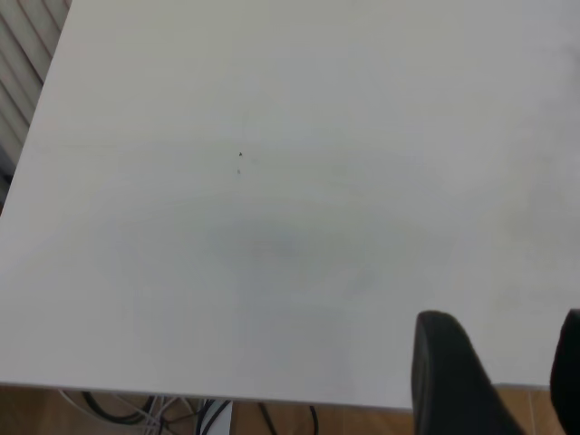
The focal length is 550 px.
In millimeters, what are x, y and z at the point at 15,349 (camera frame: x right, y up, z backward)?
(-240, -108, -481)

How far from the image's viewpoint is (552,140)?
568mm

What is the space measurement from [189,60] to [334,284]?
30.7cm

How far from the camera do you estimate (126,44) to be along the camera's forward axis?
0.63 m

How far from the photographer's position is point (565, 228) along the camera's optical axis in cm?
52.5

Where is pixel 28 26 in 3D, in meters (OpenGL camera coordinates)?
(-0.361, 0.267, -0.756)

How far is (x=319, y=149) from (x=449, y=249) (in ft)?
0.54

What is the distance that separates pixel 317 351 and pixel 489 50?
0.39 m

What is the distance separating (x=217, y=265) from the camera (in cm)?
51.2

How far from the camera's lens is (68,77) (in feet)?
2.01

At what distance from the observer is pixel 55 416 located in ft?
3.91

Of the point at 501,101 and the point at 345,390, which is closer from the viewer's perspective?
the point at 345,390

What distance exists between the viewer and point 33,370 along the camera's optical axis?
18.60 inches

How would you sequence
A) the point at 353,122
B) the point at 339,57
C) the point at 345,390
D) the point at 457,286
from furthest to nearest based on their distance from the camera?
the point at 339,57
the point at 353,122
the point at 457,286
the point at 345,390

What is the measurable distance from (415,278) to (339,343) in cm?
9.2

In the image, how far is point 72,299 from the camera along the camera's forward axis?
0.50m

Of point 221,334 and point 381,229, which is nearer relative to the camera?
point 221,334

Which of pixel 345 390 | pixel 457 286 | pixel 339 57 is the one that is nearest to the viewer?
pixel 345 390

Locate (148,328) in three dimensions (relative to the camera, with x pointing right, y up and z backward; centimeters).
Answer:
(-12.9, -9.1, -48.7)

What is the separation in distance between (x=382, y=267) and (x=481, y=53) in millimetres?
285

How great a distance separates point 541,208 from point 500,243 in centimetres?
5.7

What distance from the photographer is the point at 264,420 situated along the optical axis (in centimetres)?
112.7

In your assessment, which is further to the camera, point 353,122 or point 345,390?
point 353,122
